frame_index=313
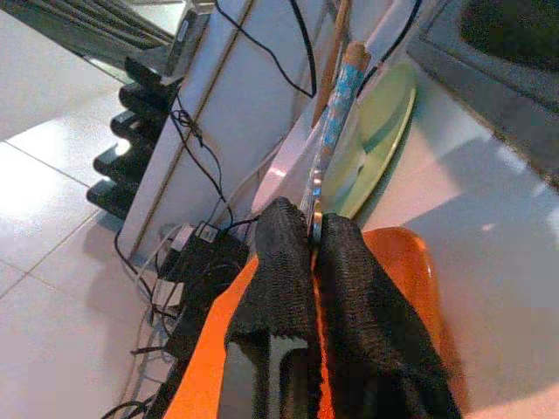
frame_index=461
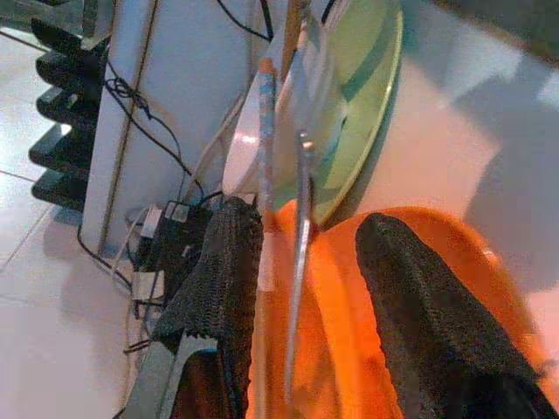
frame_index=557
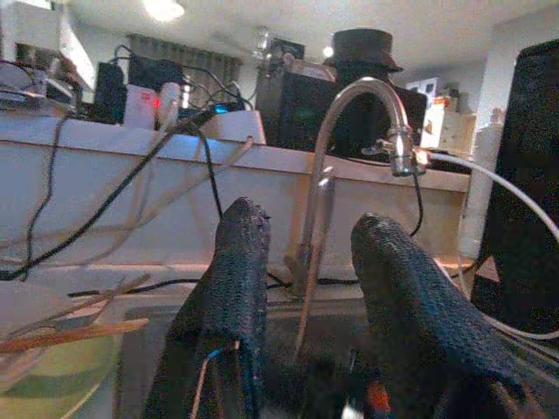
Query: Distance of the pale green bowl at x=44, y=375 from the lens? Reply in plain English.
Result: The pale green bowl at x=44, y=375 appears at a camera distance of 30.5 cm.
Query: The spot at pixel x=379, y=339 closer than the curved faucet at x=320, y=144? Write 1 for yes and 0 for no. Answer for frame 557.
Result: 1
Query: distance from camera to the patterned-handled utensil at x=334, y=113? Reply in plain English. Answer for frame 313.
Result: Looking through the camera, the patterned-handled utensil at x=334, y=113 is about 10.9 cm away.
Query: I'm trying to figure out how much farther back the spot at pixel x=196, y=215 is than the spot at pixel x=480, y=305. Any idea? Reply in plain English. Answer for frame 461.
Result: From the camera, the spot at pixel x=196, y=215 is more distant than the spot at pixel x=480, y=305 by 49.7 cm.
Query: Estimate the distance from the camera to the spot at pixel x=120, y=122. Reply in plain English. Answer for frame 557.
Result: The distance between the lens and the spot at pixel x=120, y=122 is 51.3 cm.
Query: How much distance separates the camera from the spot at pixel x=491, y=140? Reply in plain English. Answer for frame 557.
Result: The spot at pixel x=491, y=140 is at a depth of 57.6 cm.
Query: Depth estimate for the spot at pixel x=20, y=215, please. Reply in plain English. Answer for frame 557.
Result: Looking through the camera, the spot at pixel x=20, y=215 is about 43.3 cm away.
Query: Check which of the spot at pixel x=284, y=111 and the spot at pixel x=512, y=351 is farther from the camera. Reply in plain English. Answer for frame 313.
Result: Between the spot at pixel x=512, y=351 and the spot at pixel x=284, y=111, the one that lies farther from the camera is the spot at pixel x=284, y=111.
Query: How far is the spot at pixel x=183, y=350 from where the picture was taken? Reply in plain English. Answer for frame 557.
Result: The spot at pixel x=183, y=350 sits 6.0 cm from the camera.
